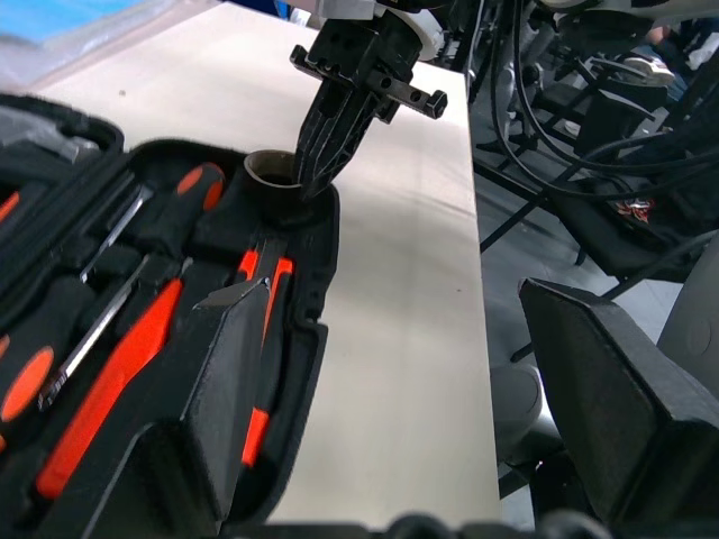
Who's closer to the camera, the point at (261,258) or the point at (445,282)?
the point at (261,258)
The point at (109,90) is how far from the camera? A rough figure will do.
38 cm
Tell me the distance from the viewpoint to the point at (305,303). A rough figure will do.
22 cm
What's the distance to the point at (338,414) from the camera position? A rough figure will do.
21 cm
